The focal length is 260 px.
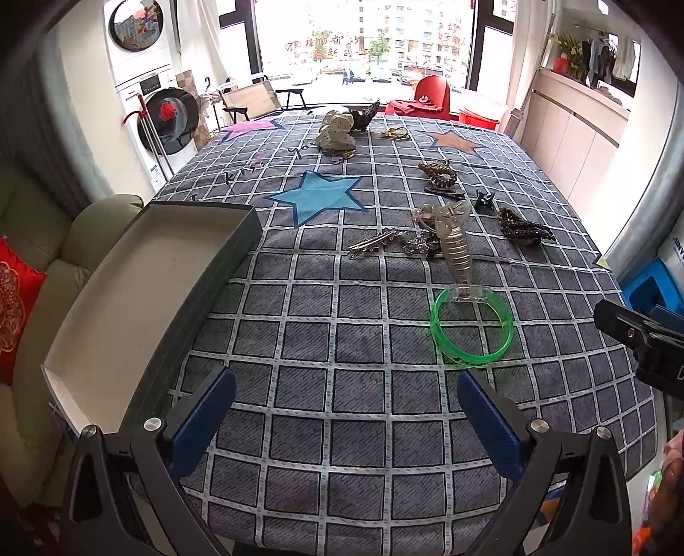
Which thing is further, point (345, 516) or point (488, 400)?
point (345, 516)

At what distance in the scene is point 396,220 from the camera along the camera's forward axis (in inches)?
11.41

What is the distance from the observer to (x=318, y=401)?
17.9 centimetres

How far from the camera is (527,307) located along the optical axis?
0.715ft

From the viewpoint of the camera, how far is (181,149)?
4.800 ft

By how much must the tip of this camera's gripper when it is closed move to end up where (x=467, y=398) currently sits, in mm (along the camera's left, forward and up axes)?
(-52, -34, -10)

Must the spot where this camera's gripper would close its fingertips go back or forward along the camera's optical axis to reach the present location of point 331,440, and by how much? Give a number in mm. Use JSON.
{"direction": "forward", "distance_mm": 31}

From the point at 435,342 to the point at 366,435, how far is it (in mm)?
91

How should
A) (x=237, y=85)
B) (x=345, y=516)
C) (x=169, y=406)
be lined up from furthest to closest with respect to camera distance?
(x=237, y=85), (x=169, y=406), (x=345, y=516)

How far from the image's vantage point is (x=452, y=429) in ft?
0.53

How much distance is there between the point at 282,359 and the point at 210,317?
3.32 inches

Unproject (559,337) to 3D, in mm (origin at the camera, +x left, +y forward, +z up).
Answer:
(-214, 195, -44)

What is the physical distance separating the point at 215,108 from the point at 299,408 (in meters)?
2.13

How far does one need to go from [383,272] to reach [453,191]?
183mm

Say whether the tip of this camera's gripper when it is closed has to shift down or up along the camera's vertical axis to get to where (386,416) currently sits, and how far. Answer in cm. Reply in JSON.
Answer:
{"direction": "down", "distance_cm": 5.3}

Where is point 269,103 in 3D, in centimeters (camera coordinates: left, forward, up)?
(52.2, 142.6, 130.7)

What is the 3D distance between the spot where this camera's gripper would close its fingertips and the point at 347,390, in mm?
64

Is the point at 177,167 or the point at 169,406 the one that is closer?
the point at 169,406

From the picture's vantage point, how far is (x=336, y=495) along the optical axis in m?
0.14

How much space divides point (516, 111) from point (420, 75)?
32.16 inches

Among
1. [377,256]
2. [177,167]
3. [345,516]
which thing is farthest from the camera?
[177,167]

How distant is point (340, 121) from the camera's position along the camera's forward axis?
15.12 inches

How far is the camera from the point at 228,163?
412 millimetres

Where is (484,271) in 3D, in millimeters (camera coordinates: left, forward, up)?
(-144, 245, 21)

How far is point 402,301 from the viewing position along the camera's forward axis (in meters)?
0.23

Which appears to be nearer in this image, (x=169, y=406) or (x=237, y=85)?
(x=169, y=406)

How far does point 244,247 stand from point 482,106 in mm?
2069
